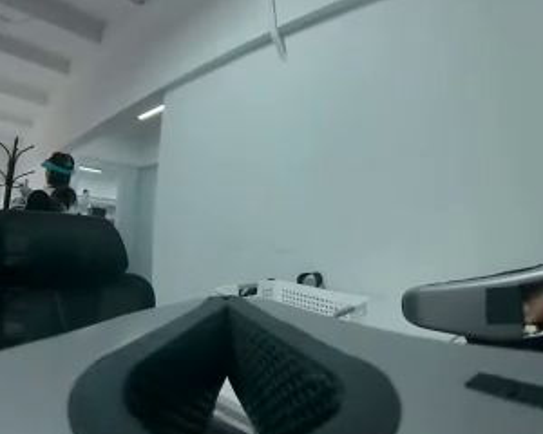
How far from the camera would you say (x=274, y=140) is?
50.21 inches

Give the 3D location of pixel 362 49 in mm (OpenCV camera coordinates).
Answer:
(419, -698, 1033)

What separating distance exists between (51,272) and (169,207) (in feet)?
3.934

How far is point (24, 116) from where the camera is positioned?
4.062m

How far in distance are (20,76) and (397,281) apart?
5.815 meters

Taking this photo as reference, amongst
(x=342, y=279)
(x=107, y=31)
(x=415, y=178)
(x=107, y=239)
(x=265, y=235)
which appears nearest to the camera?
(x=107, y=239)

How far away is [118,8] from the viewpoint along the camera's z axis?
2.256 metres

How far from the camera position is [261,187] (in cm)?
131.1

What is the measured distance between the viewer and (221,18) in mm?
1407

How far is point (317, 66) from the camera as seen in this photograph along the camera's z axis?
1.150 meters

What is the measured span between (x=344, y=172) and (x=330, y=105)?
302 millimetres

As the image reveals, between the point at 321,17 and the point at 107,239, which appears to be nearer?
the point at 107,239

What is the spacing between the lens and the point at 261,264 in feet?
4.267

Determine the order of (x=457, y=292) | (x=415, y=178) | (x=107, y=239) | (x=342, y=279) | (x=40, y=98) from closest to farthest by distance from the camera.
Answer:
(x=457, y=292) → (x=107, y=239) → (x=415, y=178) → (x=342, y=279) → (x=40, y=98)

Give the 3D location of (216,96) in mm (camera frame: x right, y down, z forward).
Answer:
(-317, -712, 1492)

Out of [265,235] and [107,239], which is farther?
[265,235]

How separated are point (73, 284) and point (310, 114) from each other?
109.6 cm

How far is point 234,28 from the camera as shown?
1.345m

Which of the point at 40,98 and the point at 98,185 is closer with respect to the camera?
the point at 40,98

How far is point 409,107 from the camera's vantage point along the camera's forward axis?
95.4 centimetres

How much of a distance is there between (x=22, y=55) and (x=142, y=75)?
2.888m

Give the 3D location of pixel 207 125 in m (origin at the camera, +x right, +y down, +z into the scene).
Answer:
(-0.375, -0.539, 1.525)

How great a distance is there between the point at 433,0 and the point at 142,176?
15.699 feet
